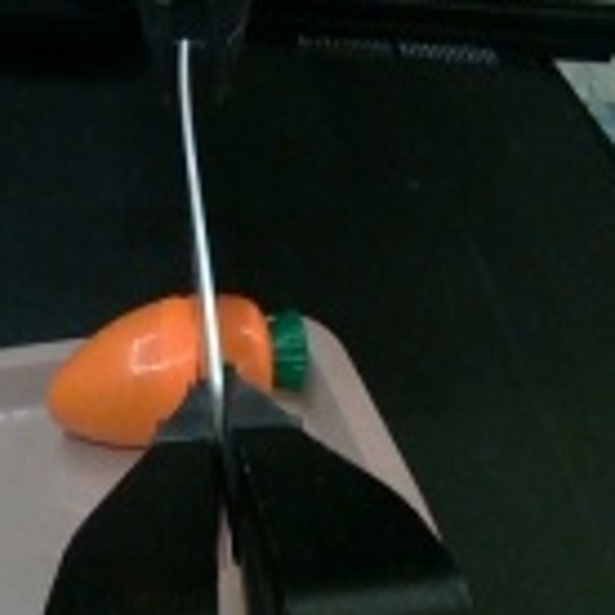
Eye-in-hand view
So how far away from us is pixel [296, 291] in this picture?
Maybe 28.8 cm.
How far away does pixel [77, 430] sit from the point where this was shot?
Around 21.5 cm.
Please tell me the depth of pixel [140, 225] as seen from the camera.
Maybe 29.3 cm.
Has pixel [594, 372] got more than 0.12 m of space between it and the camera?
Yes
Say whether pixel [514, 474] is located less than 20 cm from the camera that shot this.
No
